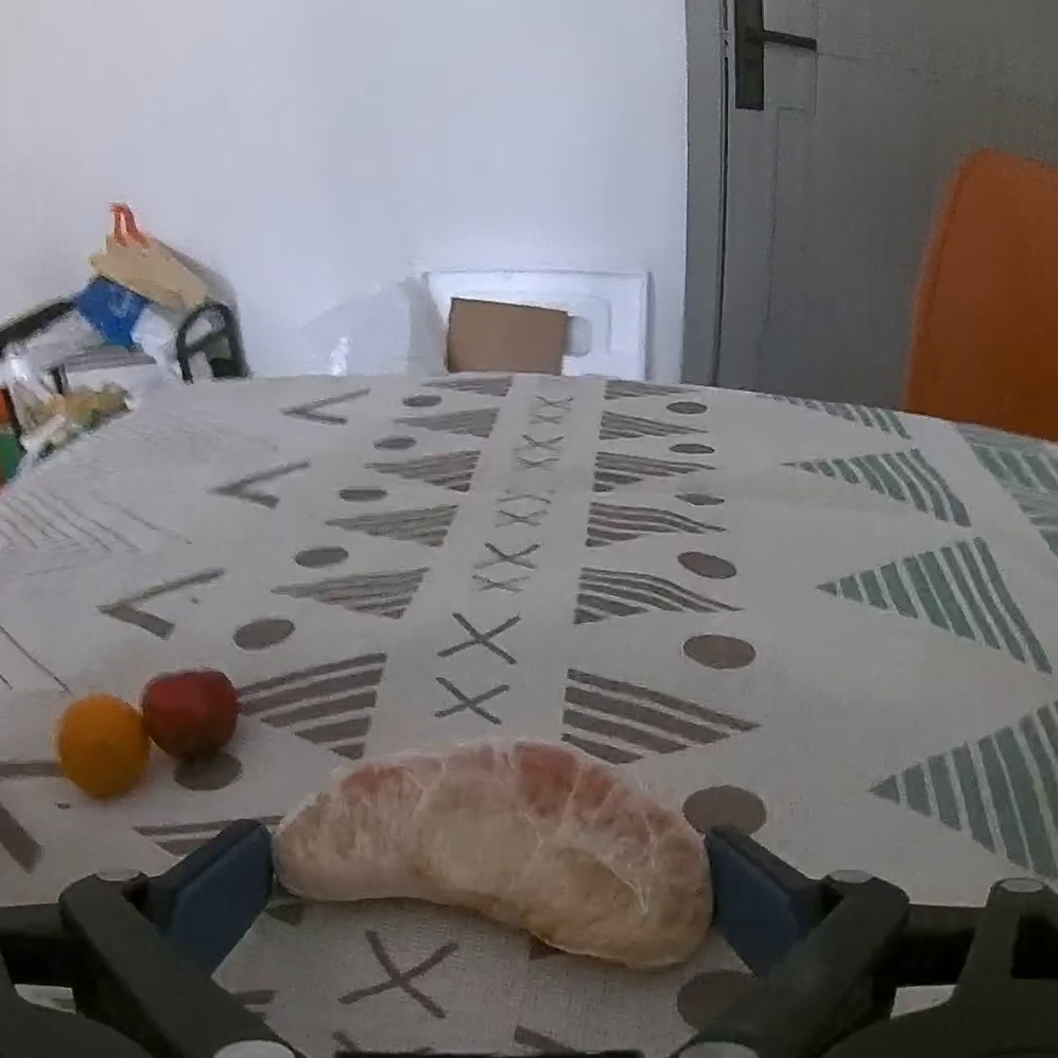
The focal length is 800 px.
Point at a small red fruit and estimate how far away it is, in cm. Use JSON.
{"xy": [191, 711], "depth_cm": 18.4}
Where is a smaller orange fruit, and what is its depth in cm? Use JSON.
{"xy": [103, 740], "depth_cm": 17.7}
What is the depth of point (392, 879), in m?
0.148
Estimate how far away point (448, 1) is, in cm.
114.8
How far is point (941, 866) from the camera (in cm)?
15.1
